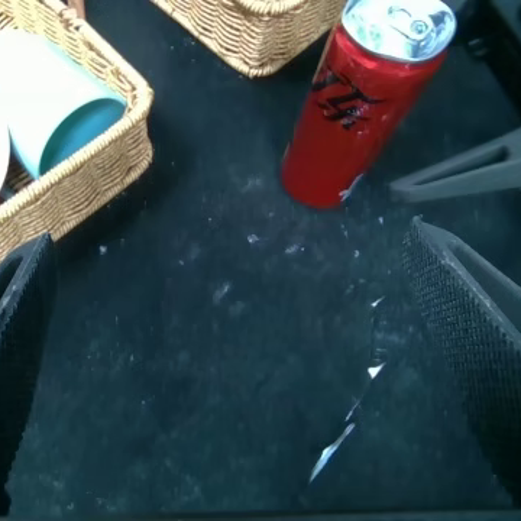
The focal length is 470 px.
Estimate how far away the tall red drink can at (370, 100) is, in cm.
26.4
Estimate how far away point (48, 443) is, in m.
0.28
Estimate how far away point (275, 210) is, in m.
0.35
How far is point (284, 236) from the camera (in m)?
0.34
